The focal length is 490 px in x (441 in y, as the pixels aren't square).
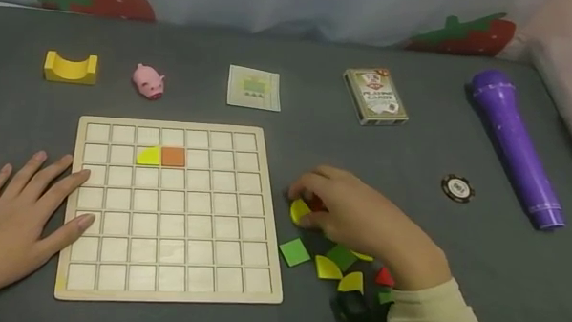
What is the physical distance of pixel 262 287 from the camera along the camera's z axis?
1.715 feet

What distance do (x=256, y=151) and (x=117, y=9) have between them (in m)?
0.29

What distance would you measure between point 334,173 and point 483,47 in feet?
1.43

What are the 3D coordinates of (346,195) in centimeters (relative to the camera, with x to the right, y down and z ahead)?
(5.6, 3.6, 50.4)

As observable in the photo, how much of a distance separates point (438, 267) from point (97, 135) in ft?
1.21

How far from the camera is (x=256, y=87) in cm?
64.6

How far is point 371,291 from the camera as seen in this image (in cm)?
55.1

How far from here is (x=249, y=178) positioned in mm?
576

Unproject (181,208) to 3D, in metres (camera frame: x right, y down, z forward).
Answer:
(-0.113, 0.059, 0.535)

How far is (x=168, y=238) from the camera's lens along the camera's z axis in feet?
1.69

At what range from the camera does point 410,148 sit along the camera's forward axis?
682mm

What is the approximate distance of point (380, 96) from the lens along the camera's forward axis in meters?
0.68

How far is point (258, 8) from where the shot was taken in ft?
2.24

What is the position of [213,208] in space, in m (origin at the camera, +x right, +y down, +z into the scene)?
(-0.080, 0.058, 0.547)

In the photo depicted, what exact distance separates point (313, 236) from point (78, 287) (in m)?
0.25

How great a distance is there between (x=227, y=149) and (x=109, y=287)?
0.701 feet

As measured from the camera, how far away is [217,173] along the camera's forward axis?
0.57m
